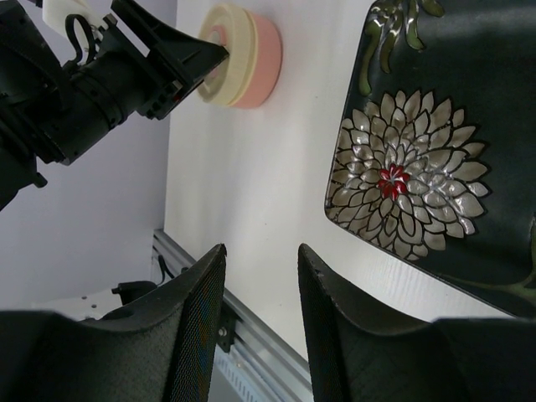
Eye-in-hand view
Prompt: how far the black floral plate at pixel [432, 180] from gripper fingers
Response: 16.1 centimeters

